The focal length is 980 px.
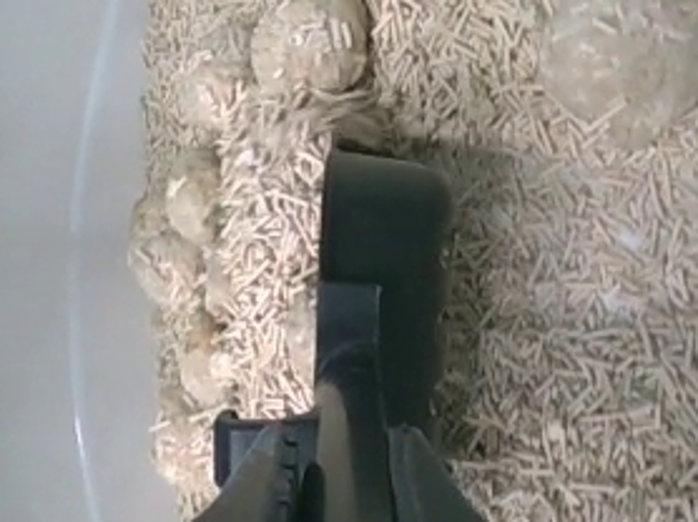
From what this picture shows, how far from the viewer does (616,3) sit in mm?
205

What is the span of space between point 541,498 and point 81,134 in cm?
19.4

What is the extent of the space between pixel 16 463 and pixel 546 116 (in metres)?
0.193

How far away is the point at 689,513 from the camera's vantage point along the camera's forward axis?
7.76 inches

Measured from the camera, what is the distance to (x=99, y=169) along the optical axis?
0.325 meters

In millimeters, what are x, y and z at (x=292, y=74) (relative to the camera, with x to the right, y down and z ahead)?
(-15, -49, 262)

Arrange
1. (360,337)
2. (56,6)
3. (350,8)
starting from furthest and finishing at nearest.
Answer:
(56,6) > (350,8) > (360,337)

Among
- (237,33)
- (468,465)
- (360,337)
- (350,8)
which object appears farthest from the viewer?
(237,33)

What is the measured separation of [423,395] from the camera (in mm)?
188

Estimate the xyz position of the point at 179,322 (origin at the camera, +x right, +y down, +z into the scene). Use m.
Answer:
(-0.054, 0.020, 0.314)

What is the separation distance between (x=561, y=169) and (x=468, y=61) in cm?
3.7

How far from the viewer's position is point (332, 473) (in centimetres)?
12.4

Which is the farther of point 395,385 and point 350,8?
point 350,8

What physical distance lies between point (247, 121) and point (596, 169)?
0.102 m

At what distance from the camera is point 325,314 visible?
186 millimetres

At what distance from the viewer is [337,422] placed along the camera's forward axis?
0.475ft

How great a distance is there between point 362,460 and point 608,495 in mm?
98

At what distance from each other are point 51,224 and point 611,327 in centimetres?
18.8

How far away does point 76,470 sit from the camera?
31.4 cm

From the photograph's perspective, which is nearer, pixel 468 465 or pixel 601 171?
pixel 601 171

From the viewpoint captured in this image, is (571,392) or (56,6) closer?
(571,392)

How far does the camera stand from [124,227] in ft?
1.068

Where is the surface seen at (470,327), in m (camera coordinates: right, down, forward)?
(0.029, 0.016, 0.232)
